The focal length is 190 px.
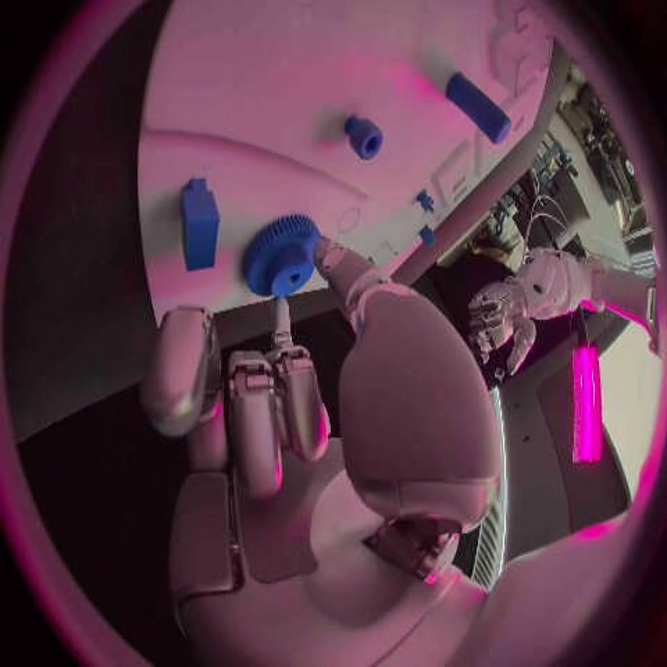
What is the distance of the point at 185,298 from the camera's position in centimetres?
10.2

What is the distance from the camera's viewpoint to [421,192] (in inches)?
6.50

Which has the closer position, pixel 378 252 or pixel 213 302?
pixel 213 302

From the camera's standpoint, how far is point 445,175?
145 millimetres

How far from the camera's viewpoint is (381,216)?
16.5cm

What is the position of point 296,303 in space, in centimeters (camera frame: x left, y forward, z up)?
(3.9, 22.9, 2.9)

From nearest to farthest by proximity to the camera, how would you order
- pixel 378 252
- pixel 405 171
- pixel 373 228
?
pixel 405 171
pixel 373 228
pixel 378 252

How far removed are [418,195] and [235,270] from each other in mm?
189

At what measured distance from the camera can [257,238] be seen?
0.328 feet

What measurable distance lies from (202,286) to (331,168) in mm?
98

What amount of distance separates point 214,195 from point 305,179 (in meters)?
0.045

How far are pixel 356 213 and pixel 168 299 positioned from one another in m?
0.147

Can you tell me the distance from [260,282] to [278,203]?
4.7cm

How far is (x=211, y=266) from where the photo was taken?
0.218 ft

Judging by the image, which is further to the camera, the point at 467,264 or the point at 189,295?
the point at 467,264

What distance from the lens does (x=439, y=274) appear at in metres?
2.235

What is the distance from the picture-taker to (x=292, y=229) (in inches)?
4.06

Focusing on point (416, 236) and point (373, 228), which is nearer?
point (373, 228)

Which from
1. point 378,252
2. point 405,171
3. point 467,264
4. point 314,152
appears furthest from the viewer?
point 467,264

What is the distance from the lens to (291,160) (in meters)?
0.072

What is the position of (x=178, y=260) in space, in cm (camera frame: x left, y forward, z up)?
(8.1, 7.9, 3.2)

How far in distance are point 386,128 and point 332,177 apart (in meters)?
0.038

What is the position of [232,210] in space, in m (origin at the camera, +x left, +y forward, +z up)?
(0.046, 0.077, 0.048)
